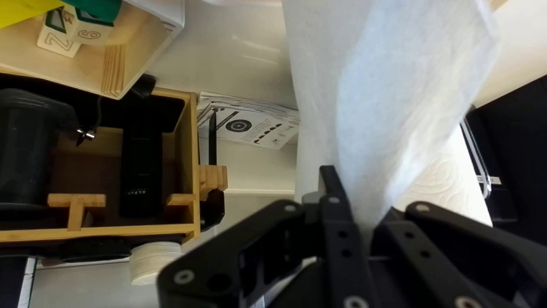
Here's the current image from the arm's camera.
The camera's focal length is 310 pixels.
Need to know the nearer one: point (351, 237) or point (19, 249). Point (351, 237)
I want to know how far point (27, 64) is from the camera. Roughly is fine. 275 mm
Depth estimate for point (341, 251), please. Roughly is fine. 89 mm
